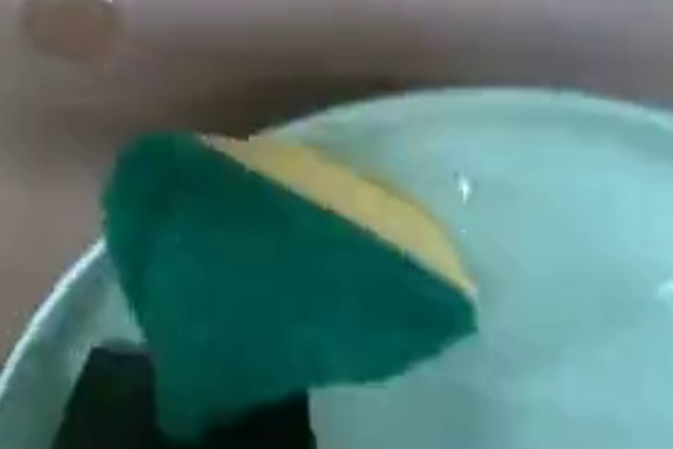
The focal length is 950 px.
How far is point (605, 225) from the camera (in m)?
0.163
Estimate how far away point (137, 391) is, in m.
0.128
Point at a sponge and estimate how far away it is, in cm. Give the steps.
Location: (279, 274)
Edges: (249, 141), (324, 384)
Span in pixels = √((324 − 249)² + (384 − 141)²) = 254 px
Real span ≈ 3.5 cm
Distance = focal length × real span ÷ span in pixels = 950 × 3.5 ÷ 254 = 13.1 cm
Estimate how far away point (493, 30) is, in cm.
16.5
